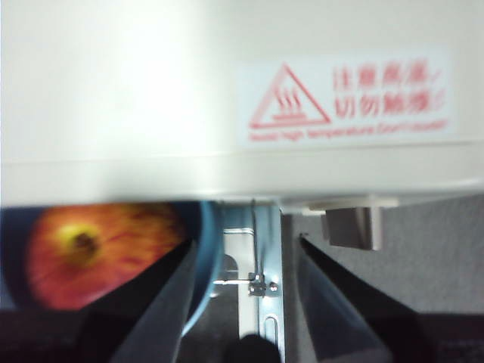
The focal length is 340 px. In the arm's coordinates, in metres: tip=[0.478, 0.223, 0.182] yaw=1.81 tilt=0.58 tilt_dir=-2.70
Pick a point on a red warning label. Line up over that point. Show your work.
Red warning label: pixel (348, 102)
Spot straight below the gripper: (268, 246)
Offset right in the image ~ 0.032 m
Offset up in the image ~ 0.039 m
Image right, in the arm's axes = (cos(yaw), sin(yaw)) = (cos(1.81), sin(1.81)) = (-0.237, 0.972)
Image up, in the arm's axes = (-sin(yaw), cos(yaw)) = (-0.972, -0.237)
Move = offset right * image right + offset up * image up = 0.032 * (-0.237, 0.972) + 0.039 * (-0.972, -0.237) = (-0.045, 0.022) m
New position = tip + move = (0.478, 0.223) + (-0.045, 0.022) = (0.433, 0.245) m
Length of the move = sqrt((-0.045)**2 + 0.022**2) = 0.050 m
Lined up before the move (within 0.02 m)? 0.050 >= 0.02, so no
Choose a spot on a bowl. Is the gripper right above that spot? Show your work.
Bowl: pixel (208, 265)
Spot straight below the gripper: (268, 246)
Offset right in the image ~ -0.024 m
Offset up in the image ~ -0.010 m
Image right, in the arm's axes = (cos(yaw), sin(yaw)) = (cos(1.81), sin(1.81)) = (-0.237, 0.972)
Image up, in the arm's axes = (-sin(yaw), cos(yaw)) = (-0.972, -0.237)
Move = offset right * image right + offset up * image up = -0.024 * (-0.237, 0.972) + (-0.010) * (-0.972, -0.237) = (0.015, -0.021) m
New position = tip + move = (0.478, 0.223) + (0.015, -0.021) = (0.493, 0.202) m
Length of the move = sqrt(0.015**2 + (-0.021)**2) = 0.026 m
Lined up (within 0.02 m)? 0.026 >= 0.02, so no
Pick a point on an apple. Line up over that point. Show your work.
Apple: pixel (98, 253)
Spot straight below the gripper: (268, 246)
Offset right in the image ~ -0.070 m
Offset up in the image ~ -0.004 m
Image right, in the arm's axes = (cos(yaw), sin(yaw)) = (cos(1.81), sin(1.81)) = (-0.237, 0.972)
Image up, in the arm's axes = (-sin(yaw), cos(yaw)) = (-0.972, -0.237)
Move = offset right * image right + offset up * image up = -0.070 * (-0.237, 0.972) + (-0.004) * (-0.972, -0.237) = (0.020, -0.067) m
New position = tip + move = (0.478, 0.223) + (0.020, -0.067) = (0.498, 0.156) m
Length of the move = sqrt(0.020**2 + (-0.067)**2) = 0.070 m
Lined up before the move (within 0.02 m)? 0.070 >= 0.02, so no
